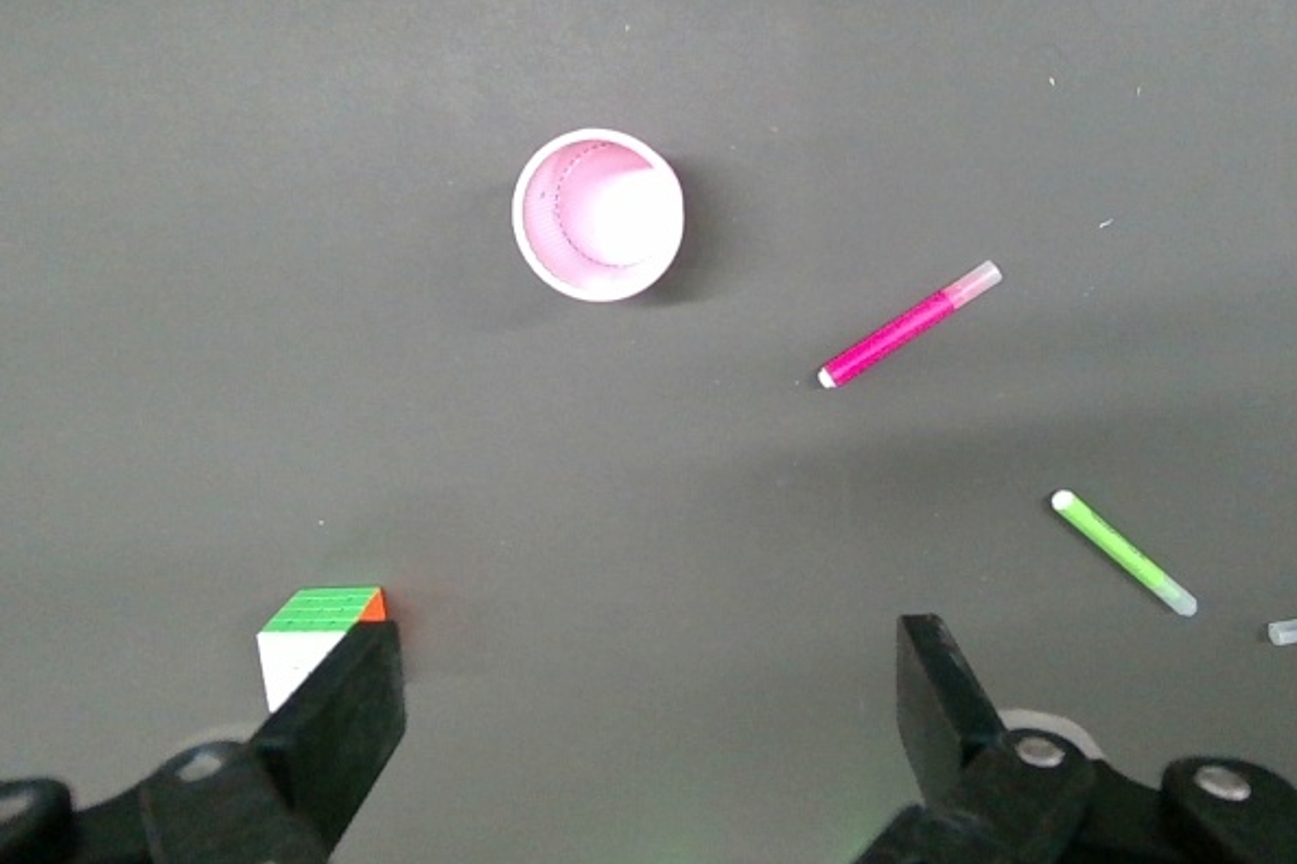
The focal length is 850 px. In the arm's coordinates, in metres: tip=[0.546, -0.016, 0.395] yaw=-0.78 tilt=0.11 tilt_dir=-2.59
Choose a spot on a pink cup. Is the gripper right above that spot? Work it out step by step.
Pink cup: at (596, 213)
Going straight down, the gripper lands at: (707, 328)
Offset right in the picture ≈ -0.070 m
Offset up in the picture ≈ 0.076 m
Picture right, in the arm's axes = (cos(yaw), sin(yaw)) = (cos(-0.78), sin(-0.78)) = (0.711, -0.703)
Picture up, in the arm's axes = (-sin(yaw), cos(yaw)) = (0.703, 0.711)
Move = offset right × picture right + offset up × picture up = -0.070 × (0.711, -0.703) + 0.076 × (0.703, 0.711) = (0.004, 0.103) m
Target = tip + move = (0.546, -0.016) + (0.004, 0.103) = (0.550, 0.087) m
Distance to move = √(0.004² + 0.103²) = 0.103 m
Lined up (within 0.02 m)? 0.103 ≥ 0.02, so no
